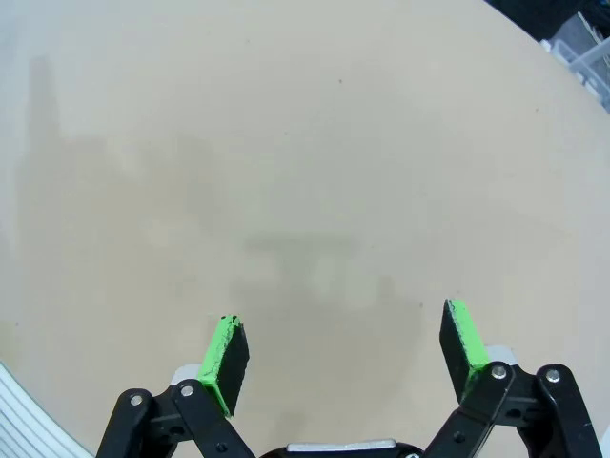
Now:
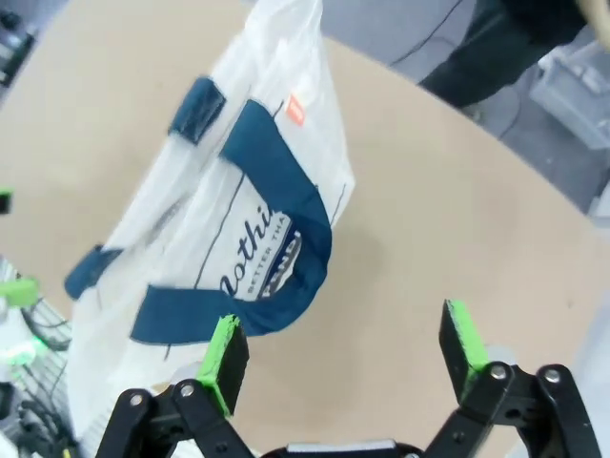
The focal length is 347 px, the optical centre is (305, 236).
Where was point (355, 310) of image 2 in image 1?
[347, 245]
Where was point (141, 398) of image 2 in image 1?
on the gripper
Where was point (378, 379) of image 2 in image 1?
[386, 382]
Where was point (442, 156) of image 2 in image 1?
[475, 41]
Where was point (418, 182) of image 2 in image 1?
[447, 63]
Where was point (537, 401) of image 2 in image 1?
on the gripper
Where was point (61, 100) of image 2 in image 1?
out of view
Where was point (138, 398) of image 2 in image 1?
on the gripper
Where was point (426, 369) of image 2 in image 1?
hidden
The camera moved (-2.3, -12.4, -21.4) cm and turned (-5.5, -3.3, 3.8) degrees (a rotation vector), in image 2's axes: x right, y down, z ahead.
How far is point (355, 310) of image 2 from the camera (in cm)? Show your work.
Same point in image 1: (347, 245)
Lens distortion: small
Without the rotation = (347, 245) rotated by (5.5, 3.3, -3.8) degrees = (367, 208)
Disparity in y = 208 - 310 = -102 px
Pixels from centre = 208 - 236 = -28 px
Depth = (focal length · move down - pixels from centre · move ahead) / disparity = (347 · (-12.4) - (-28) · (-21.4)) / (-102) = (-4302.8 - 599.2) / (-102) = -4902 / (-102) = 48.1 cm
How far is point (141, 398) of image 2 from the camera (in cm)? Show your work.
Same point in image 1: it moves with the camera, so can't triangulate
Depth by eye ≈ 8.6 cm
